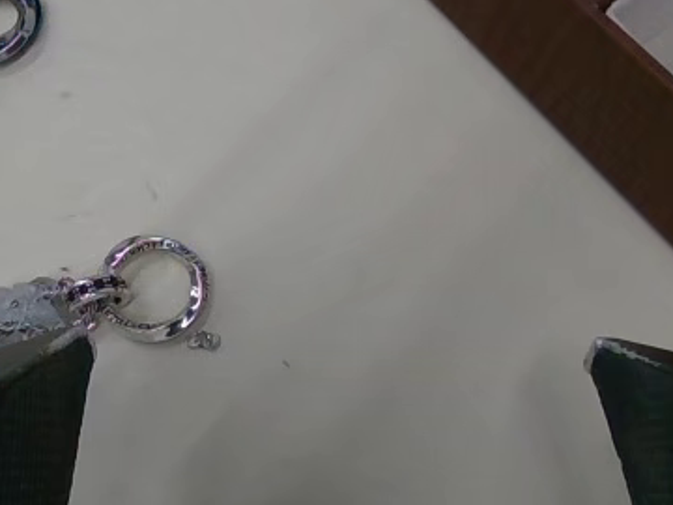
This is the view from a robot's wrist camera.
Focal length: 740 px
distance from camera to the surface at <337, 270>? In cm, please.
13.8 cm
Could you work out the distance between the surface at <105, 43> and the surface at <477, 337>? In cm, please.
10.1 cm
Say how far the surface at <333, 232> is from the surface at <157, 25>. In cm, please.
6.4 cm
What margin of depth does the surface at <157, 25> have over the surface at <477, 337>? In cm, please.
2.8 cm
